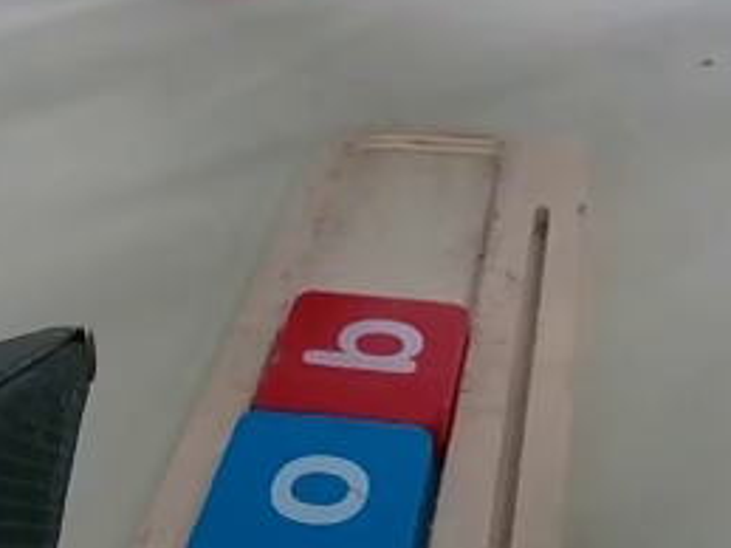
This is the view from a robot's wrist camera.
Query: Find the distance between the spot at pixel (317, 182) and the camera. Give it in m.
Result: Roughly 0.240 metres from the viewpoint.
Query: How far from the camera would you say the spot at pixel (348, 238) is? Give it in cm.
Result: 22.1 centimetres or so.
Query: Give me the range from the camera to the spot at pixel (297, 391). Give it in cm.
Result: It's 17.4 centimetres away.
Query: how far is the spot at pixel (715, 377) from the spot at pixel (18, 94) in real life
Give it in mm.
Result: Roughly 195 millimetres in a straight line.
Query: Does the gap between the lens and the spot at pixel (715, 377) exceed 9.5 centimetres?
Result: yes
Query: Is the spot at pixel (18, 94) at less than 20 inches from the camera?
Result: yes
